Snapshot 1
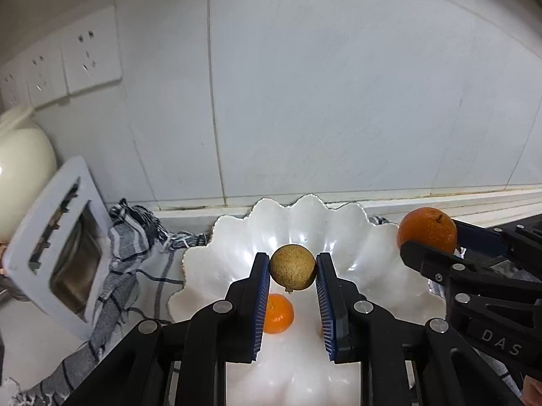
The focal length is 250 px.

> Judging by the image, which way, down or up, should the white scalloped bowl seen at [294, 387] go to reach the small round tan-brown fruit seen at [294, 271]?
Up.
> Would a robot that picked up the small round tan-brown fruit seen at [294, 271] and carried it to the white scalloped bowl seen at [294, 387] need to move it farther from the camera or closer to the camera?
Farther.
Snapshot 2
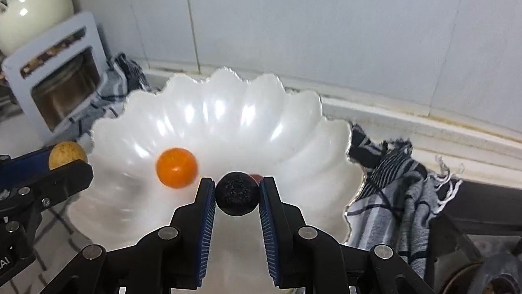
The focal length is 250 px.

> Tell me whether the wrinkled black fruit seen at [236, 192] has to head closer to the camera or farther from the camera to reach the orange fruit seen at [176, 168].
Farther.
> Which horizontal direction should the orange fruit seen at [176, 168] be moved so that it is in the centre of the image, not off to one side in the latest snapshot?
Right.
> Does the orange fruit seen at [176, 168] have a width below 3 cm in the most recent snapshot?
No.
